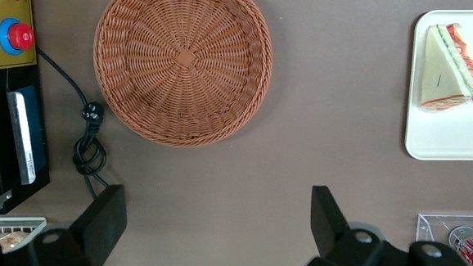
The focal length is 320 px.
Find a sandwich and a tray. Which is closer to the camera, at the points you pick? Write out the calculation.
Sandwich: pixel (451, 67), depth ≈ 48.0 cm
Tray: pixel (454, 134), depth ≈ 56.6 cm
Compare the depths: 48.0 < 56.6
Answer: sandwich
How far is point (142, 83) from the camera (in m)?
0.562
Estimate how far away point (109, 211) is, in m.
0.131
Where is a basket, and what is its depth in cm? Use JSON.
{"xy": [182, 56], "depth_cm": 55.1}
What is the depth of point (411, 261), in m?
0.095
